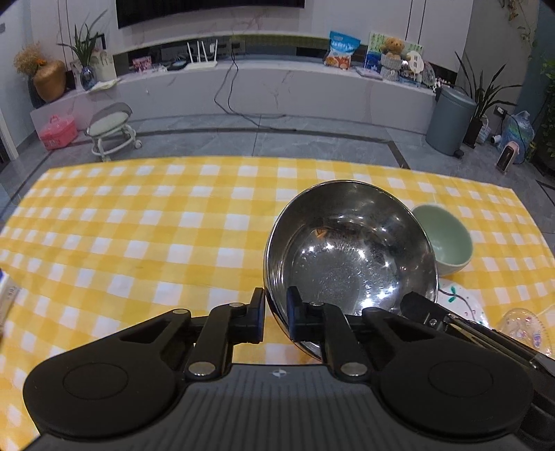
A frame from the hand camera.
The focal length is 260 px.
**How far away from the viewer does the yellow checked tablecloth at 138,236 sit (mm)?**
307mm

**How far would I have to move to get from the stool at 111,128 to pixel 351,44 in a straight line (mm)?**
1490mm

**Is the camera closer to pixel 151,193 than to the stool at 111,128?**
yes

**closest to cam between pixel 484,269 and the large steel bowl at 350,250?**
the large steel bowl at 350,250

